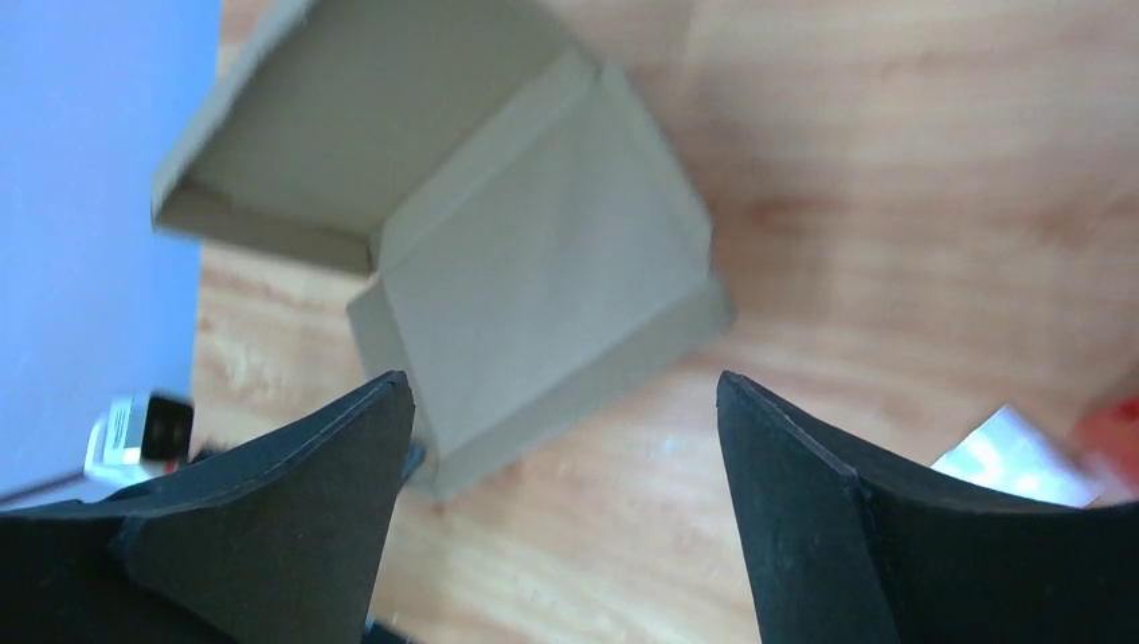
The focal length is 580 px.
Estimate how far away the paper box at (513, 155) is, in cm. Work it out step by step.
True size: about 23.1 cm
Edges: (349, 316), (604, 66)
Size in pixels = sqrt((604 - 349)^2 + (316 - 66)^2) = 357 px
Depth = focal length * true size / size in pixels = 580 * 23.1 / 357 = 37.5 cm
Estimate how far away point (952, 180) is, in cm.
28.4
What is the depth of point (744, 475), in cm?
12.5
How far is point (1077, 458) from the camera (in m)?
0.26
